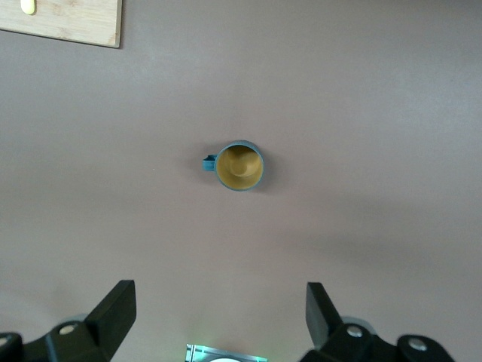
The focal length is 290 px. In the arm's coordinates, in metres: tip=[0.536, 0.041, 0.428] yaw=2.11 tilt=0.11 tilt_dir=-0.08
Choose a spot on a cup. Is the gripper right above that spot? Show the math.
Cup: pixel (239, 167)
Going straight down, the gripper lands at: (249, 168)
Gap right in the picture ≈ -0.021 m
Gap up in the picture ≈ 0.002 m
Picture right, in the arm's axes = (cos(yaw), sin(yaw)) = (cos(2.11), sin(2.11)) = (-0.513, 0.858)
Picture up, in the arm's axes = (-sin(yaw), cos(yaw)) = (-0.858, -0.513)
Move = gap right × picture right + gap up × picture up = -0.021 × (-0.513, 0.858) + 0.002 × (-0.858, -0.513) = (0.009, -0.019) m
Target = tip + move = (0.536, 0.041) + (0.009, -0.019) = (0.545, 0.022) m
Length of the move = √(0.009² + (-0.019)²) = 0.021 m
Lined up (within 0.02 m)? 0.021 ≥ 0.02, so no
